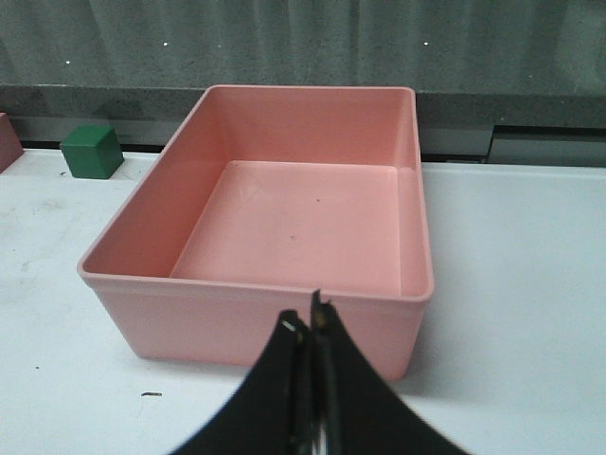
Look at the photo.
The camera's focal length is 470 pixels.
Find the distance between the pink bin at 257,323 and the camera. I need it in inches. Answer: 12.7 in
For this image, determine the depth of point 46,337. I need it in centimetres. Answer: 40.2 cm
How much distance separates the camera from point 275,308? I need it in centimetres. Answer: 30.9 cm
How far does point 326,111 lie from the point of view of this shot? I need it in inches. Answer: 21.6 in
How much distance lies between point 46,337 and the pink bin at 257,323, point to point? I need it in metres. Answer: 0.204 m
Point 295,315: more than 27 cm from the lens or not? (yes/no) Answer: No
